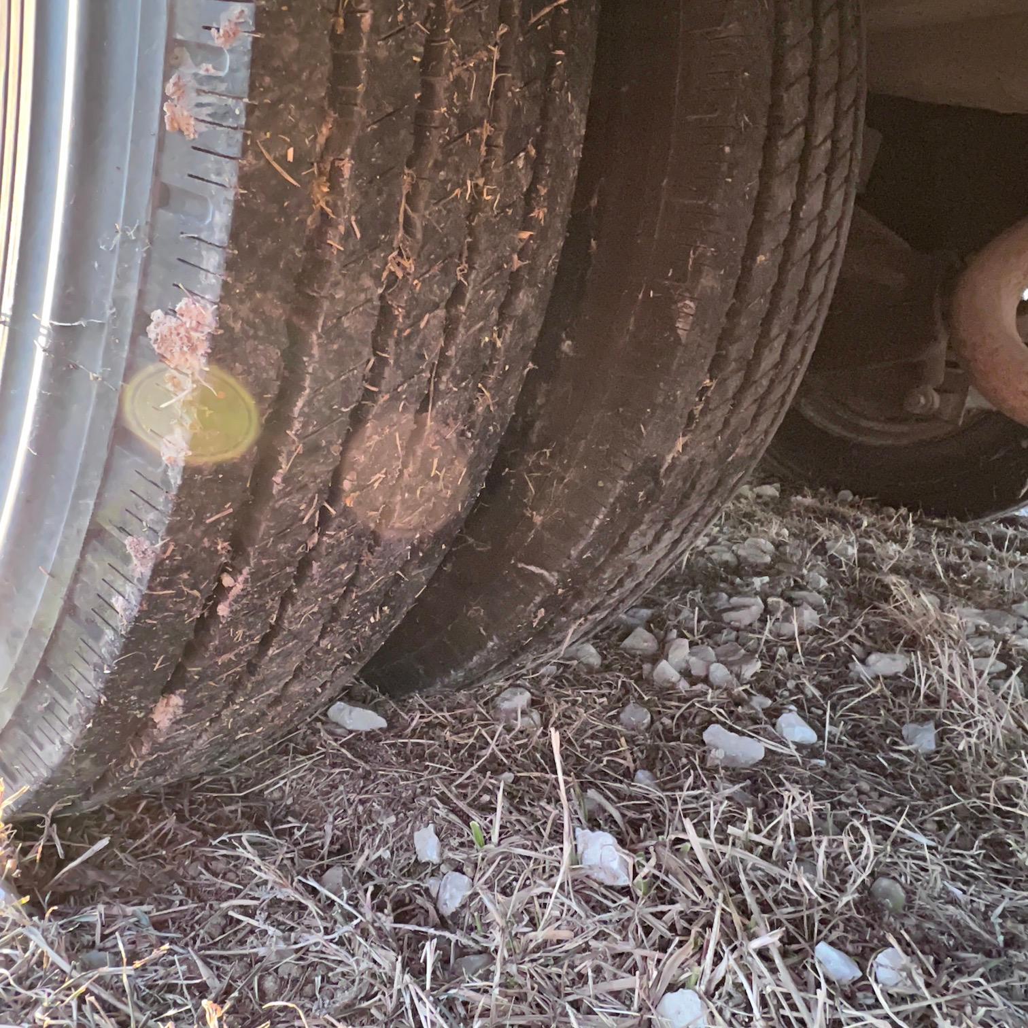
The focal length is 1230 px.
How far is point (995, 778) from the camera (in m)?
0.91
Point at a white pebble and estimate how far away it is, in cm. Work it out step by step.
Pixel: (732, 747)
Edge pixels: (703, 736), (763, 759)
Size in the image = √((763 − 703)² + (759 − 736)²) = 64 px
Real size ≈ 4.7 cm
Distance from the camera = focal length × real size ÷ size in the image = 1230 × 4.7 ÷ 64 = 90.3 cm
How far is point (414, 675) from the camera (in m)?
0.92
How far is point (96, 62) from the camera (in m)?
0.56
